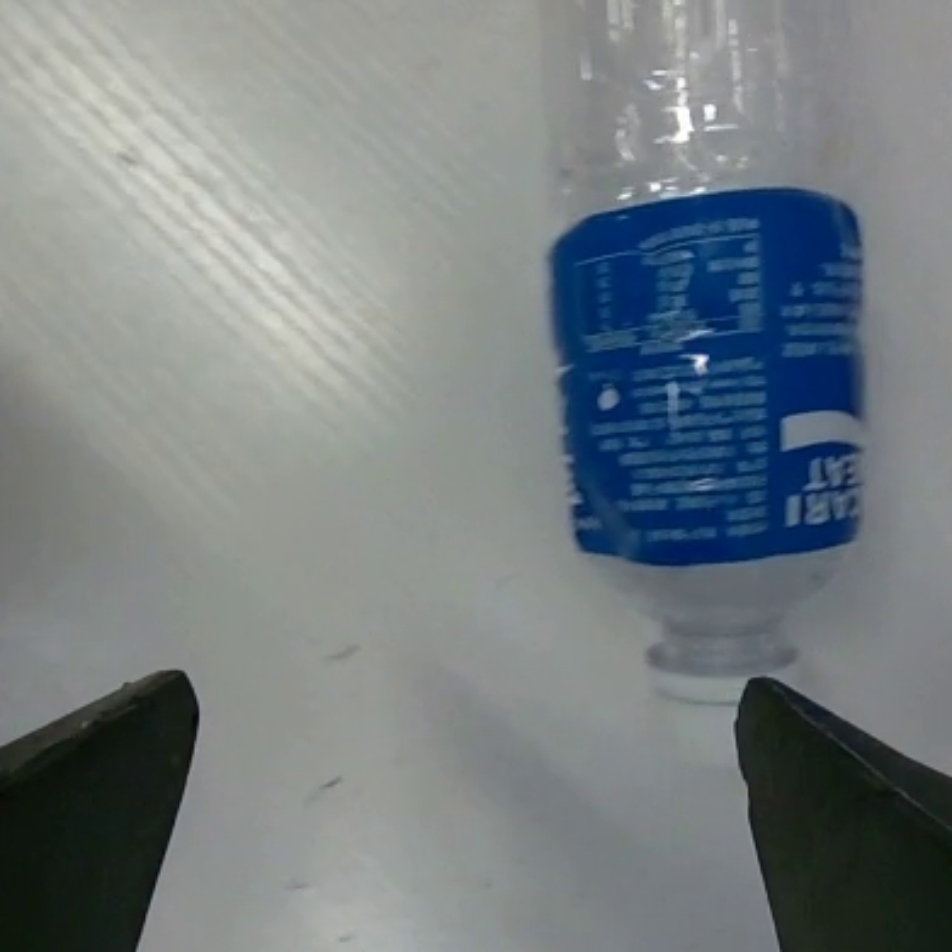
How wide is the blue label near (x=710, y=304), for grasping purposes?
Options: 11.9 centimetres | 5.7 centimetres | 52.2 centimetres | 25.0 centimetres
5.7 centimetres

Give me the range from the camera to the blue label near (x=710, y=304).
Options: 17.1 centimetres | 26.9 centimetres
17.1 centimetres

